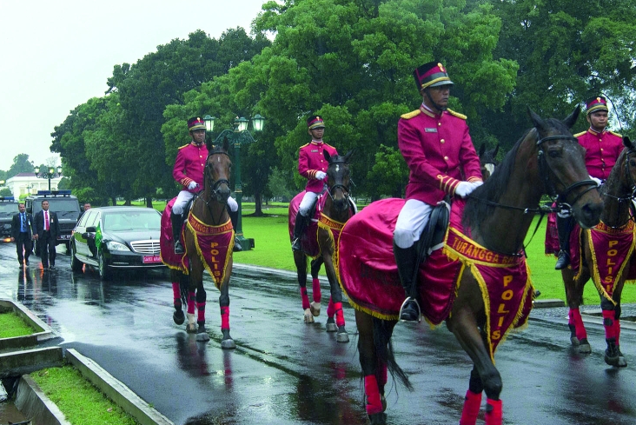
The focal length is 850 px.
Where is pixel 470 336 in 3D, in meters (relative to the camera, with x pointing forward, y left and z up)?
(6.18, -1.12, -0.91)

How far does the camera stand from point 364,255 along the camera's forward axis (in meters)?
7.31

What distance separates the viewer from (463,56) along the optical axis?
44.2 metres

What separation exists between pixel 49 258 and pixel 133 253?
644cm

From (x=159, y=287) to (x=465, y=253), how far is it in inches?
571

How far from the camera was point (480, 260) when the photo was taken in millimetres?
6239

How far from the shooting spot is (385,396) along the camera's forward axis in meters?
8.13

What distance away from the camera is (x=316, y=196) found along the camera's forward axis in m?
13.5

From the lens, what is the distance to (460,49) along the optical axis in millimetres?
43547

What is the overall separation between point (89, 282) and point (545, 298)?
11815mm

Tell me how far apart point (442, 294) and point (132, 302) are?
11699 millimetres

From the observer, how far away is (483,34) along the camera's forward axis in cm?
4385

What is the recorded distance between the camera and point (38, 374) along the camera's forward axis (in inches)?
403

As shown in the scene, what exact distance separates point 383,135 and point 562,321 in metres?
31.9

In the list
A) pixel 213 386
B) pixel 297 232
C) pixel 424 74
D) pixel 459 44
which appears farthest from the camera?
pixel 459 44

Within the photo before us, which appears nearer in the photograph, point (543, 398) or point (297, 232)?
point (543, 398)

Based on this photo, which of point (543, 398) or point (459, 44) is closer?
point (543, 398)

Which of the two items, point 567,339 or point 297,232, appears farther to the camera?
point 297,232

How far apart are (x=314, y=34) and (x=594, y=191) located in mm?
40996

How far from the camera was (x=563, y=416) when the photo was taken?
7.47m

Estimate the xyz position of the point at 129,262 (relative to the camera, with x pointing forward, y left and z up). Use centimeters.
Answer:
(2180, 483, -129)

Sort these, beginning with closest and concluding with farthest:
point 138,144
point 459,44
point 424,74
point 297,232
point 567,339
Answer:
point 424,74
point 567,339
point 297,232
point 459,44
point 138,144

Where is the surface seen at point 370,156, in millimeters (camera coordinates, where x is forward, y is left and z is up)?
(44508, -2752, 2952)
